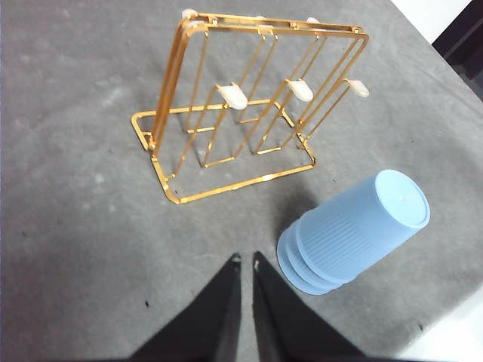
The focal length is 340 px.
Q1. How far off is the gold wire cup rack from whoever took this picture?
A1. Around 21.5 inches

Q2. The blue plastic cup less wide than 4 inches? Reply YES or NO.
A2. YES

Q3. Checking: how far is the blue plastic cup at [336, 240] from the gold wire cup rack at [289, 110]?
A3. Around 11.8 inches

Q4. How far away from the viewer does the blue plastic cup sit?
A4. Around 11.7 inches

